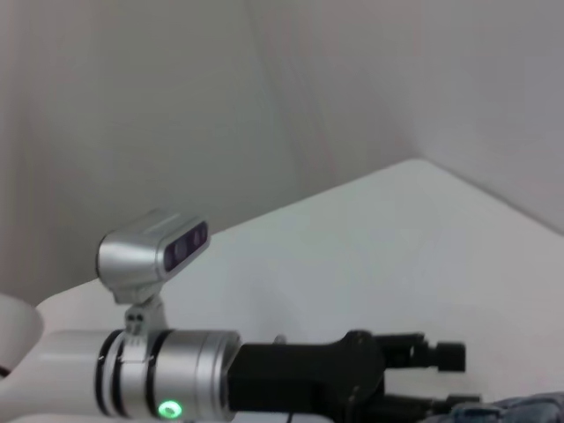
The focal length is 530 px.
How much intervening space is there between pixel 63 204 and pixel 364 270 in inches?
29.97

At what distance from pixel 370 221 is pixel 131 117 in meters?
0.61

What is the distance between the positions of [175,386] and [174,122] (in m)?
0.84

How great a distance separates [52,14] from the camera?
37.02 inches

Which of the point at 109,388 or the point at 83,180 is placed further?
the point at 83,180

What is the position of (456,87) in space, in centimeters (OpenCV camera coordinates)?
(19.1, -14.2, 60.9)

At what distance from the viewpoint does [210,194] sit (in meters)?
1.19

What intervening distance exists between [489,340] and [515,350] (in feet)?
0.07

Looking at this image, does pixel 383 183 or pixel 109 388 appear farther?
pixel 383 183

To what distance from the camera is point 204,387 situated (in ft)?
1.04

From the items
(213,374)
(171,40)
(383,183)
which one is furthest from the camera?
(171,40)

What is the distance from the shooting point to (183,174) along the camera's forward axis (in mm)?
1147

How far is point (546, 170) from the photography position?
52.8 cm

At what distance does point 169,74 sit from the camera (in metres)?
1.05

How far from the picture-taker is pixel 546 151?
0.52m

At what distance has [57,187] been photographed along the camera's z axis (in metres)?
1.08

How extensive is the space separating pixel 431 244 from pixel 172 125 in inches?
26.89

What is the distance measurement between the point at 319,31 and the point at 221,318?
21.16 inches

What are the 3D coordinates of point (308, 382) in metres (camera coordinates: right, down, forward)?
(0.012, 0.096, 0.304)

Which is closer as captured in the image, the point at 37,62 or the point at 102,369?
the point at 102,369

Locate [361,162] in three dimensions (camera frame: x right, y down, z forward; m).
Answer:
(0.130, -0.089, 0.941)

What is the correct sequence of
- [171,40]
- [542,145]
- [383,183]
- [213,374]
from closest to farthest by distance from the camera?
[213,374], [542,145], [383,183], [171,40]

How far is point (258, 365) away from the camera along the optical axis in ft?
1.05
